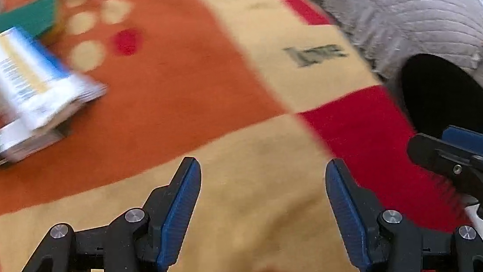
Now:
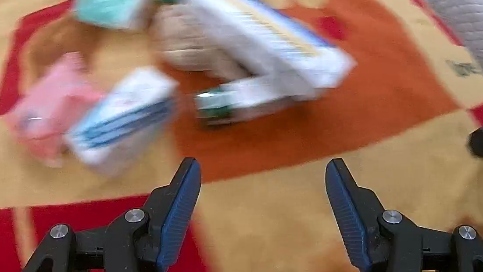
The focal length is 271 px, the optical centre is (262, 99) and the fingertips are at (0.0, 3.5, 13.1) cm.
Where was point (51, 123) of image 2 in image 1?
out of view
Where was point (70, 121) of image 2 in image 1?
out of view
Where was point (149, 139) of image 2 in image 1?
out of view
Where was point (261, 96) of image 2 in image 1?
[15, 138]
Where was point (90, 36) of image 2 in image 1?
out of view
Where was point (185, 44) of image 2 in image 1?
out of view
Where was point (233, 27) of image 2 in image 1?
out of view
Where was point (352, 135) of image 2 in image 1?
[108, 169]
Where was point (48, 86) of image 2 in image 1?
out of view
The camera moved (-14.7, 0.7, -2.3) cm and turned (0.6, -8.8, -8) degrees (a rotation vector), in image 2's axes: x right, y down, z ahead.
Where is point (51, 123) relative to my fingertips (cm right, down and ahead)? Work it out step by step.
In image 1: out of view, so can't triangulate
Estimated depth ≈ 13.7 cm
Right of the camera ≈ -13.8 cm
Down from the camera ≈ 1.5 cm
Offset = (right, down, depth) − fingertips = (-13.8, 1.5, 13.7) − (0.0, 3.5, 13.1) = (-13.8, -2.0, 0.6) cm
Between the fingers? no
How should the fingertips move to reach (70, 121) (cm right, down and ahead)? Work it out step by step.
In image 1: out of view, so can't triangulate
Estimated depth ≈ 14.8 cm
Right of the camera ≈ -12.9 cm
Down from the camera ≈ 1.4 cm
Offset = (right, down, depth) − fingertips = (-12.9, 1.4, 14.8) − (0.0, 3.5, 13.1) = (-12.9, -2.1, 1.7) cm
Between the fingers? no
